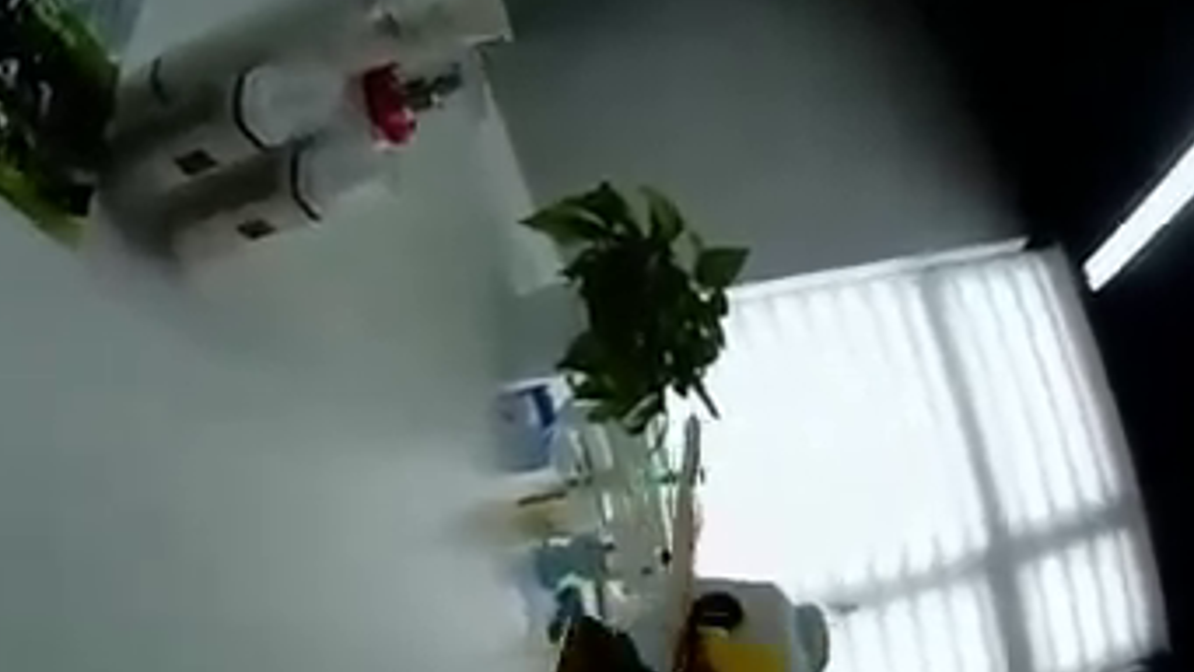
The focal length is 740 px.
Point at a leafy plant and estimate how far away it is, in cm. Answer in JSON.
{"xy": [639, 295], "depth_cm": 105.2}
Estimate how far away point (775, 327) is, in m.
2.60
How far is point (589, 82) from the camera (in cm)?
284.9
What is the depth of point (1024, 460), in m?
2.42
